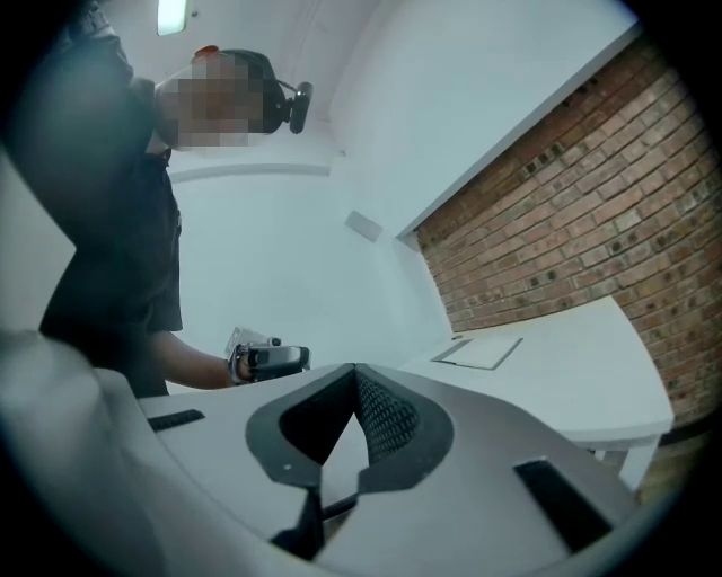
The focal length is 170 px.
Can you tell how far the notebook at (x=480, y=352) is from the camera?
51.5 centimeters

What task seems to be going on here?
Unclear, possibly handling pale fabric with a gripper

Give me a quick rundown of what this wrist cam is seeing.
A person in dark clothes and a cap, face pixelated, stands on the left with a device on their hand or wrist. The gripper's dark, textured jaws are at the bottom centre, with pale fabric at the lower left. On the right, a white table with a flat, thin-framed item on it stands by a brick wall.

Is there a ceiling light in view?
Yes, a lit one shows at the top left.

